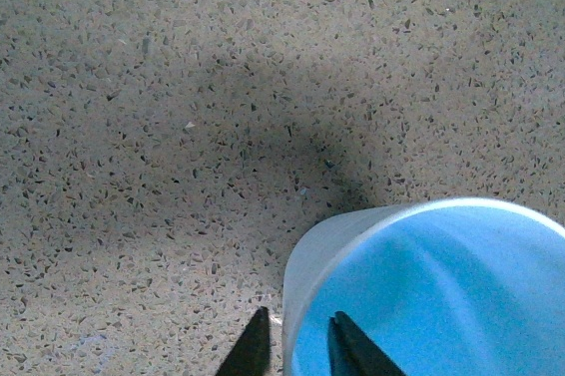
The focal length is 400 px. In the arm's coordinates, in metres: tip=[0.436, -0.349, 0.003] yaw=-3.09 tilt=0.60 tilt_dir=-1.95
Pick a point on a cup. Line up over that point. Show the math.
Cup: at (444, 324)
Where the gripper would land: (240, 294)
Error right in the picture ≈ 0.066 m
Error up in the picture ≈ -0.007 m
Picture right, in the arm's axes = (cos(yaw), sin(yaw)) = (cos(-3.09), sin(-3.09)) = (-0.999, -0.052)
Picture up, in the arm's axes = (-sin(yaw), cos(yaw)) = (0.052, -0.999)
Move = error right × picture right + error up × picture up = 0.066 × (-0.999, -0.052) + (-0.007) × (0.052, -0.999) = (-0.066, 0.004) m
New position = tip + move = (0.436, -0.349) + (-0.066, 0.004) = (0.370, -0.345) m
Length of the move = √((-0.066)² + 0.004²) = 0.066 m
Lined up to begin with (within 0.02 m)? 0.066 ≥ 0.02, so no
